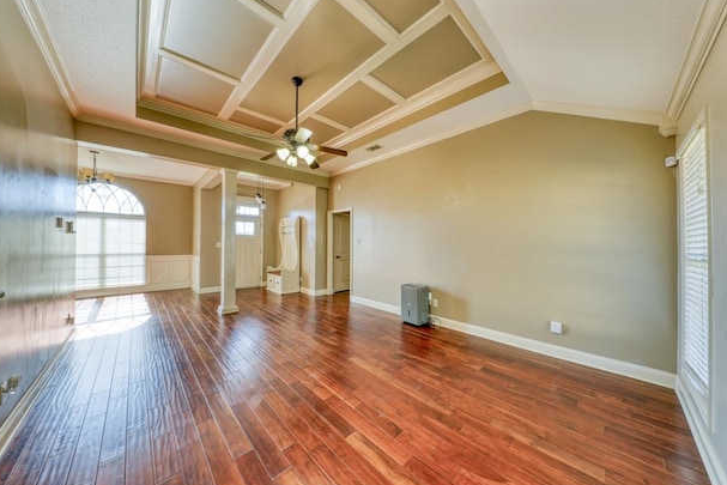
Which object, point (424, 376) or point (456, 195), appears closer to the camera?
point (424, 376)

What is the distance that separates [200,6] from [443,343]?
4.45 metres

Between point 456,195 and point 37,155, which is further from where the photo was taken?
point 456,195

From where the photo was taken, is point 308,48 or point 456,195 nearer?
point 308,48

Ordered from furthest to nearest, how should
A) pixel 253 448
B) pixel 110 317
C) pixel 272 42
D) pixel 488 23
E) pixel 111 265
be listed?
pixel 111 265 → pixel 110 317 → pixel 272 42 → pixel 488 23 → pixel 253 448

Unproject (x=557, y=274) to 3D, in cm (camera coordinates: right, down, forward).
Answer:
(234, 39, 328)

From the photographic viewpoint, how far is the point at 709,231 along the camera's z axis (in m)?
1.81

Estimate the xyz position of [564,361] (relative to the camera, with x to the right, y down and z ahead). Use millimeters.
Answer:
(2334, 1381, 3164)

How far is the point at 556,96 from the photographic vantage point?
306cm

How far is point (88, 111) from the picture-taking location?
3.39m

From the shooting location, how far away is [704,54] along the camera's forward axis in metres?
1.83

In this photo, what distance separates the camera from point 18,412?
6.19ft

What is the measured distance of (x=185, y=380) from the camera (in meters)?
2.60

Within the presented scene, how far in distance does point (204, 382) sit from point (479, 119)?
4.70m

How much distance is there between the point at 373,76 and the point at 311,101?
1.00 m

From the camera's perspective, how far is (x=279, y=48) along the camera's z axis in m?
2.69

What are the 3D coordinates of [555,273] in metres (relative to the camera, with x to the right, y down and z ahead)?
(2.32, 0.38, 3.30)

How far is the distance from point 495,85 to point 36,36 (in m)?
4.30

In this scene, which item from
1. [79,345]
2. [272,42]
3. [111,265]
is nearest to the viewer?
[272,42]

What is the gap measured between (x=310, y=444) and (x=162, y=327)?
12.2 feet

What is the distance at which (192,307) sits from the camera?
5.47m

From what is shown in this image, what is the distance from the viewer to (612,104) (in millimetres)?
2823

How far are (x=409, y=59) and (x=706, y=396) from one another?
3.71m
